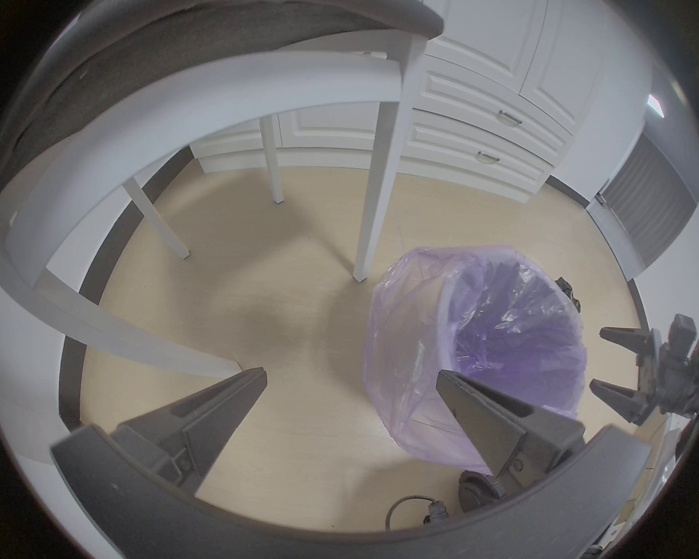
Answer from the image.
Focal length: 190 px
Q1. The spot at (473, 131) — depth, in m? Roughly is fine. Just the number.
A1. 0.49

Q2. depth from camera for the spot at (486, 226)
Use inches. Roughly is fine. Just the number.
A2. 23

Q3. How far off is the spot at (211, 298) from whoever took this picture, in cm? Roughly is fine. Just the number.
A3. 38

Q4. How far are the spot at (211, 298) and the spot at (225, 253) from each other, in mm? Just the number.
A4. 130

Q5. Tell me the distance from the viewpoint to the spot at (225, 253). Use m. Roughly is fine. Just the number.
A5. 0.45

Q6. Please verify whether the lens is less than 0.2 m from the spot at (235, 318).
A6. no

